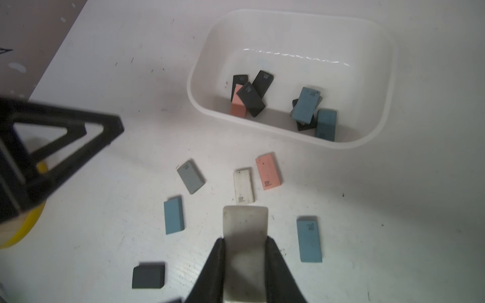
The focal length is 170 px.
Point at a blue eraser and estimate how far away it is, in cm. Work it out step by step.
Position in the image: (307, 225)
Edges: (298, 241), (319, 239)
Size in pixels = √((319 − 298)² + (241 − 239)²) = 21 px
Real size ≈ 2.5 cm
Distance = focal length × real size ÷ size in pixels = 170 × 2.5 ÷ 21 = 20.2 cm
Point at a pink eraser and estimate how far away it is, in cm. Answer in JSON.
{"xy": [265, 162], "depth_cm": 24.5}
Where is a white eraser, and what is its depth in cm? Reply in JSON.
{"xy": [243, 187], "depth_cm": 24.2}
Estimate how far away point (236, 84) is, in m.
0.265
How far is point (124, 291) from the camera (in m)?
0.248
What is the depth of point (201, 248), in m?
0.242
